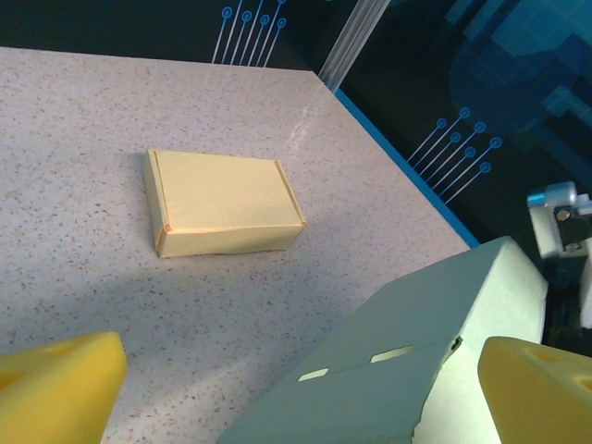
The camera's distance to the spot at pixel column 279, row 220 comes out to 38 cm.
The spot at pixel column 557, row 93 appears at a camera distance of 51 cm.
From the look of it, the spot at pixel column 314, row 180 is 52 cm from the camera.
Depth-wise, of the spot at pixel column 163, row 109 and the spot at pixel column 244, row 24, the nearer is the spot at pixel column 163, row 109.
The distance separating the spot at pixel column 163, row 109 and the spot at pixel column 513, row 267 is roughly 44 cm.
